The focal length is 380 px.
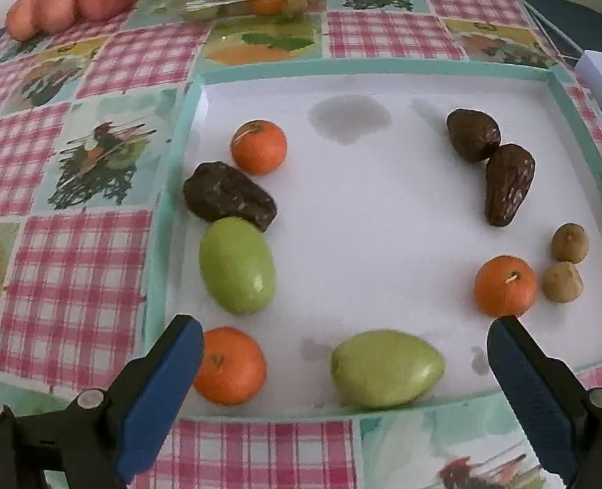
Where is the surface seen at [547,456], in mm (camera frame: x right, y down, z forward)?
(52, 49, 62)

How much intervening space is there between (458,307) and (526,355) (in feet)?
0.42

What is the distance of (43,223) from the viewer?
0.25 m

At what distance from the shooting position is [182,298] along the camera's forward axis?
0.21 meters

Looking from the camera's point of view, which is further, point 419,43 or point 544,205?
point 419,43

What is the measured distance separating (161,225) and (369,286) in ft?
0.40

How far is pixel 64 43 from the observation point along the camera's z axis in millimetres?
366

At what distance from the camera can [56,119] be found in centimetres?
29.7

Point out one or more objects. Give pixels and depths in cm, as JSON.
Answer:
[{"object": "white tray", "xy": [376, 223], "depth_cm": 22.6}, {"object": "dark brown fruit", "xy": [228, 199], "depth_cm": 21.0}]

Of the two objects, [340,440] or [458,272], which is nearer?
[340,440]

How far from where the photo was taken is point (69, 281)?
225 mm

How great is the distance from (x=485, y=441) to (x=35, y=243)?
0.32 meters

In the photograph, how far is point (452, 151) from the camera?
0.25m

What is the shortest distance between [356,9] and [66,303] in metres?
0.38

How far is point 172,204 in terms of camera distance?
0.730ft

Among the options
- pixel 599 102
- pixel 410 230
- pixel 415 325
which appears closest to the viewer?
pixel 415 325

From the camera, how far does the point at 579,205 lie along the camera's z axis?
221 mm

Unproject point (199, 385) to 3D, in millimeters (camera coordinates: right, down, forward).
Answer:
(-48, 67, 168)
